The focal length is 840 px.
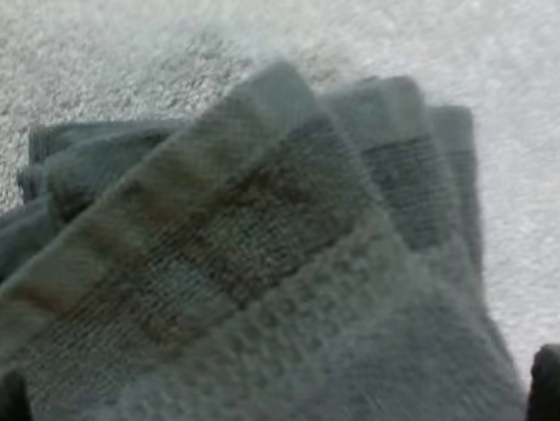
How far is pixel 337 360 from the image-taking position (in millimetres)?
208

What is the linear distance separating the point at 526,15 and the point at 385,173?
0.095 metres

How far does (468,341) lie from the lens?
8.28 inches

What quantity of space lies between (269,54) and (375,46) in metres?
0.034

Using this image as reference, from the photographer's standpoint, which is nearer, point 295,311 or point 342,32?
point 295,311

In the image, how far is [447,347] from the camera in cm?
21.0

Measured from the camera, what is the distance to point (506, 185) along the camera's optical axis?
0.892 feet

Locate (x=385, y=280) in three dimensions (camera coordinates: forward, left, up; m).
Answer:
(0.208, -0.026, -0.017)

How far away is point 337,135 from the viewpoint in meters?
0.206

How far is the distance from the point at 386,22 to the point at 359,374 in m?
0.121

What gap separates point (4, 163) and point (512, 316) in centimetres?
16.9

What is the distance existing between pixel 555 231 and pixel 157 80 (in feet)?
0.445

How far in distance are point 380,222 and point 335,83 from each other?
78 millimetres

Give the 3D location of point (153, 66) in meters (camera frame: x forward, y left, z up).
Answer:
(0.271, 0.041, 0.047)

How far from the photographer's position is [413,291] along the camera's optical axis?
0.685 feet

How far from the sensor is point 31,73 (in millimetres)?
270

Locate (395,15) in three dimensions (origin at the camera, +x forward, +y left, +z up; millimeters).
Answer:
(273, -37, 63)

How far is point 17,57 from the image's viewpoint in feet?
0.886

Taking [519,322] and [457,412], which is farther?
[519,322]

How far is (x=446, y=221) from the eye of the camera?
221 mm

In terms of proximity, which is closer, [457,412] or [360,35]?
[457,412]
